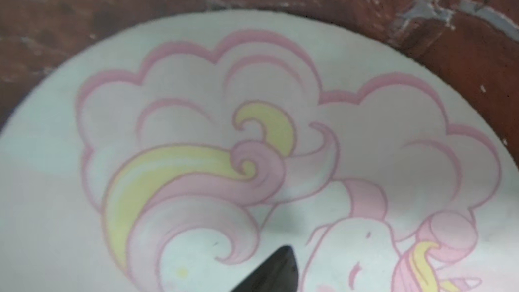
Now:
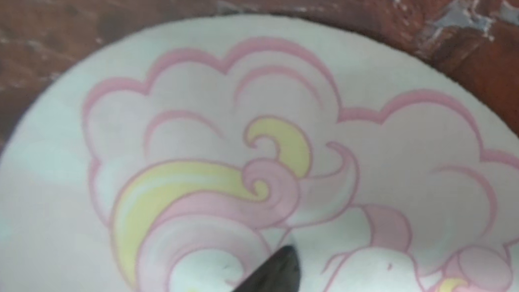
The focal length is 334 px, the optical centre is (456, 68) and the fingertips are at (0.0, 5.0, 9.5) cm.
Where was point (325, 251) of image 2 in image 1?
[309, 223]
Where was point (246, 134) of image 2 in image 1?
[234, 118]
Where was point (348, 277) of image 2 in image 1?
[331, 247]
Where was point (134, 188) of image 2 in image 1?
[126, 173]
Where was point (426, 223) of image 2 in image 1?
[400, 192]
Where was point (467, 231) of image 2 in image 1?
[436, 198]
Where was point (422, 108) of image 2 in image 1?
[394, 89]
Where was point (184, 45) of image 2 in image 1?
[176, 39]
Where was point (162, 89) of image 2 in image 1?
[155, 79]
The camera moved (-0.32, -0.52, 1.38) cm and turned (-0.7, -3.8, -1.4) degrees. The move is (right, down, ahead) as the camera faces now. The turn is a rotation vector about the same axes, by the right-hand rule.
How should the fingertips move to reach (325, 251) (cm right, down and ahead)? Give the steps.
Same point in image 1: (309, 223)
Lens distortion: small
With the camera's turn undone = (309, 223) rotated by (0.7, 3.8, 1.4) degrees = (332, 211)
Disparity in y = 211 - 251 = -40 px
Pixels from centre = 211 - 68 = 143 px
Depth = (focal length * move down - pixels from centre * move ahead) / disparity = (334 * (-0.52) - 143 * 1.38) / (-40) = (-173.68 - 197.34) / (-40) = -371.02 / (-40) = 9.3 cm
Right of the camera ≈ -3.6 cm
Down from the camera ≈ 4.7 cm
Offset = (right, down, depth) - fingertips = (-3.6, 4.7, 9.3) - (0.0, 5.0, 9.5) = (-3.6, -0.3, -0.2) cm
Between the fingers? maybe
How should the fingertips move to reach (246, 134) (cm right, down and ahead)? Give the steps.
Same point in image 1: (234, 118)
Lens distortion: small
With the camera's turn undone = (234, 118) rotated by (0.7, 3.8, 1.4) degrees = (264, 107)
Disparity in y = 107 - 134 = -27 px
Pixels from centre = 107 - 68 = 39 px
Depth = (focal length * move down - pixels from centre * move ahead) / disparity = (334 * (-0.52) - 39 * 1.38) / (-27) = (-173.68 - 53.82) / (-27) = -227.5 / (-27) = 8.4 cm
Right of the camera = (x - centre x) * depth / focal length = (246 - 456) * 8.4 / 334 = -5.3 cm
Down from the camera = (y - centre y) * depth / focal length = (134 - 68) * 8.4 / 334 = 1.7 cm
Offset = (right, down, depth) - fingertips = (-5.3, 1.7, 8.4) - (0.0, 5.0, 9.5) = (-5.3, -3.3, -1.1) cm
Between the fingers? no
